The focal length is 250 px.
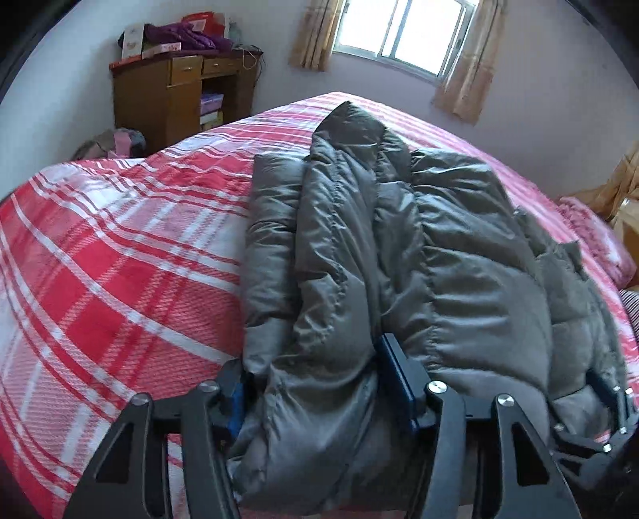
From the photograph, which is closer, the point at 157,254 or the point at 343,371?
the point at 343,371

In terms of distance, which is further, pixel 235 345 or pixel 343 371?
pixel 235 345

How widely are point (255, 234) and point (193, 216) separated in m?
0.08

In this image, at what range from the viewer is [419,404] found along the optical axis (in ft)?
0.23

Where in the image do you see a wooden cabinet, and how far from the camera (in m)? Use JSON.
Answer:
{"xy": [172, 100], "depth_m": 0.926}

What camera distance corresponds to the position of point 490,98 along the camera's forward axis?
4.216 ft

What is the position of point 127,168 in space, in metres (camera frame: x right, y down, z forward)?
(-0.245, -0.135, 0.217)

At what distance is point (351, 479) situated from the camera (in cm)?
7.5

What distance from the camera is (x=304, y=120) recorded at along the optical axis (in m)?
0.43

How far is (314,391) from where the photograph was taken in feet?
0.29

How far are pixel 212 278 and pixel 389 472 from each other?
0.14m

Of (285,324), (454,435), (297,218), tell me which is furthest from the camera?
(297,218)

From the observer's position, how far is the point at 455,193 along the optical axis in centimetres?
16.4

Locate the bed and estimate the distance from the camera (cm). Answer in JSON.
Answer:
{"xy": [119, 248], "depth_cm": 13.9}

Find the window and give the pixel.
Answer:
(403,36)

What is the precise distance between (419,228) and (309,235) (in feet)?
0.24

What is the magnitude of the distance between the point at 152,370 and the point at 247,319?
0.205 ft

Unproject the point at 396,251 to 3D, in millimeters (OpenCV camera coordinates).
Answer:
(43, -14, 137)

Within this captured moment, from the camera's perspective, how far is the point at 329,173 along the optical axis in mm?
148

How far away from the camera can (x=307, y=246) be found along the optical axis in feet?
0.39
